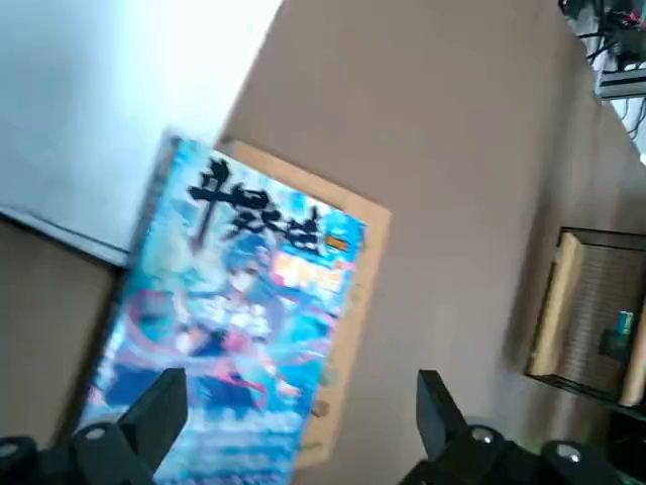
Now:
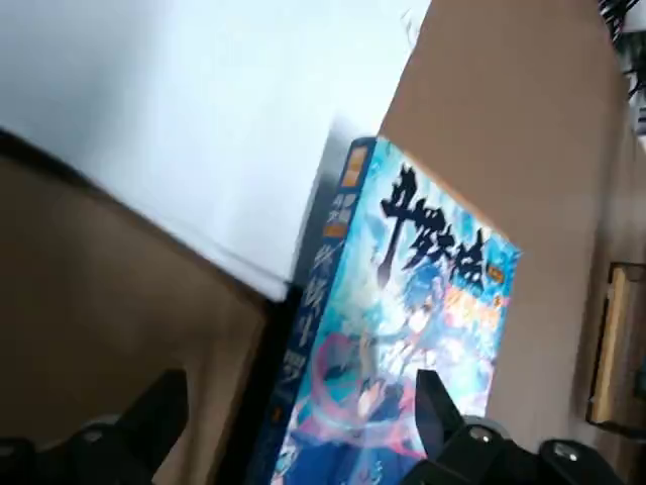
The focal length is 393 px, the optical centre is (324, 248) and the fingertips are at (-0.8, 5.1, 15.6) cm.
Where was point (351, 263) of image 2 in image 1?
[159, 236]
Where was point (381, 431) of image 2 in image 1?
[205, 365]
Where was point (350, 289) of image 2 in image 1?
[160, 256]
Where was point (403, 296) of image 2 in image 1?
[221, 261]
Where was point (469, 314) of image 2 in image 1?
[304, 276]
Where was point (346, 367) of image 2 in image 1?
[161, 315]
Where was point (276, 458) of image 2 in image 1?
[93, 377]
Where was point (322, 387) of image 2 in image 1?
[136, 329]
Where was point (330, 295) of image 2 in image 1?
[139, 261]
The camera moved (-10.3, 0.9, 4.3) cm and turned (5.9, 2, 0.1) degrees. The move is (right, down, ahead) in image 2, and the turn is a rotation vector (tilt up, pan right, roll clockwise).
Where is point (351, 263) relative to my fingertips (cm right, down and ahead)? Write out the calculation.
Match in image 1: (159, 236)
Lens distortion: small
With the camera's turn undone = (159, 236) rotated by (-5.9, -2, -0.1) degrees = (142, 277)
Parallax in x = 142 − 351 = -209 px
Pixels from centre = 142 − 324 = -182 px
Depth = (focal length × move right − pixels from centre × move ahead) / parallax = (393 × (-10.3) − (-182) × 4.3) / (-209) = (-4047.9 − (-782.6)) / (-209) = -3265.3 / (-209) = 15.6 cm
Right of the camera = (x − centre x) × depth / focal length = (351 − 324) × 15.6 / 393 = 1.1 cm
Down from the camera = (y − centre y) × depth / focal length = (263 − 248) × 15.6 / 393 = 0.6 cm
Offset = (right, down, depth) − fingertips = (1.1, 0.6, 15.6) − (-0.8, 5.1, 15.6) = (1.9, -4.5, 0.0) cm
Between the fingers? no
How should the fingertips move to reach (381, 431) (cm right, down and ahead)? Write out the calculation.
Match in image 1: (205, 365)
Lens distortion: small
With the camera's turn undone = (205, 365) rotated by (-5.9, -2, -0.1) degrees = (185, 413)
Parallax in x = 185 − 381 = -196 px
Pixels from centre = 185 − 324 = -139 px
Depth = (focal length × move right − pixels from centre × move ahead) / parallax = (393 × (-10.3) − (-139) × 4.3) / (-196) = (-4047.9 − (-597.7)) / (-196) = -3450.2 / (-196) = 17.6 cm
Right of the camera = (x − centre x) × depth / focal length = (381 − 324) × 17.6 / 393 = 2.6 cm
Down from the camera = (y − centre y) × depth / focal length = (431 − 248) × 17.6 / 393 = 8.2 cm
Offset = (right, down, depth) − fingertips = (2.6, 8.2, 17.6) − (-0.8, 5.1, 15.6) = (3.4, 3.1, 2.0) cm
Between the fingers? no
